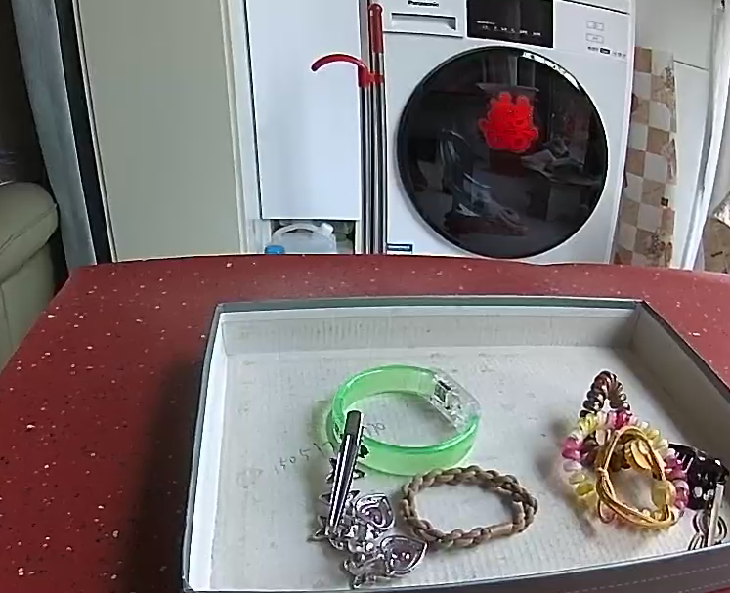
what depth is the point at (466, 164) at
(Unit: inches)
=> 52.2 in
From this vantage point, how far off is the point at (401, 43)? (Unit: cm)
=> 120.9 cm
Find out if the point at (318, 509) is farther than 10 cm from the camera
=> Yes
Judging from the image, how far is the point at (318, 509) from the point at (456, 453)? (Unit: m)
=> 0.071 m
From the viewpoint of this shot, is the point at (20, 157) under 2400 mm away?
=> Yes
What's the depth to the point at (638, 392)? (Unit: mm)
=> 352 mm
